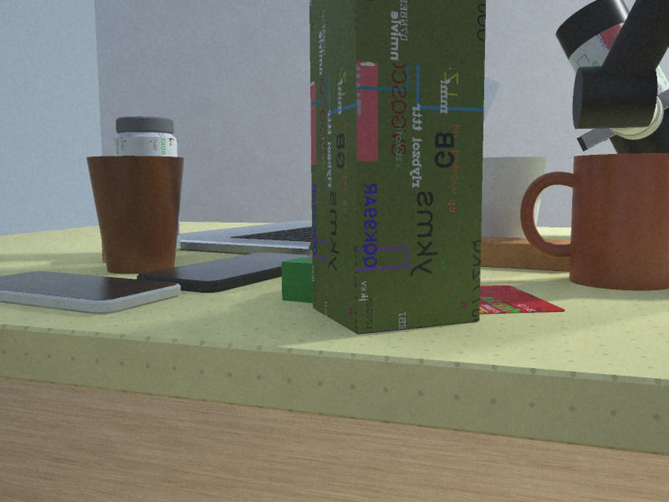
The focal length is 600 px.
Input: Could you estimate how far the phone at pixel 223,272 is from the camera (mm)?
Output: 451 millimeters.
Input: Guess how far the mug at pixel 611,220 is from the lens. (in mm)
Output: 411 millimeters.
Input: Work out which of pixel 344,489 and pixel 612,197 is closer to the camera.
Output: Pixel 612,197.
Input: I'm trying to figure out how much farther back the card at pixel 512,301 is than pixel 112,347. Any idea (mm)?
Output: 70 millimeters.
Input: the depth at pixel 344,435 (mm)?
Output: 2158 millimeters.
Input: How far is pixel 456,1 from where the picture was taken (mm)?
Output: 297 millimeters.
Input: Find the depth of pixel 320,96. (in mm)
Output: 328 millimeters.
